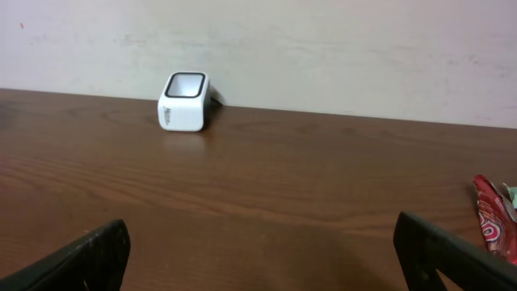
Ignoring sideways offset, the red packet is ahead of the fingertips along the approach axis by 174 mm.
Distance from the claw tips to the white barcode scanner is estimated at 427 mm.
In this image, the red packet sits on the gripper's right.
